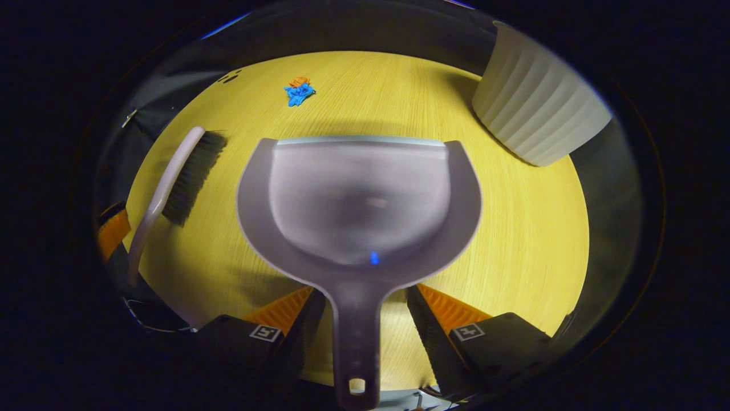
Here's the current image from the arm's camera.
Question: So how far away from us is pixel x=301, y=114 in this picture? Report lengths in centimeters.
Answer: 20.3 cm

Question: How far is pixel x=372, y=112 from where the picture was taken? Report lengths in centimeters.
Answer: 20.5 cm

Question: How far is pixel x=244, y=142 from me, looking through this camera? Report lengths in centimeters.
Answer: 18.6 cm

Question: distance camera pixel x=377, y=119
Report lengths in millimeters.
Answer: 201 mm

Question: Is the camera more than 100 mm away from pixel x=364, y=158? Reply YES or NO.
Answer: YES

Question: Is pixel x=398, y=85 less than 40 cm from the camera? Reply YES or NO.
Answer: YES

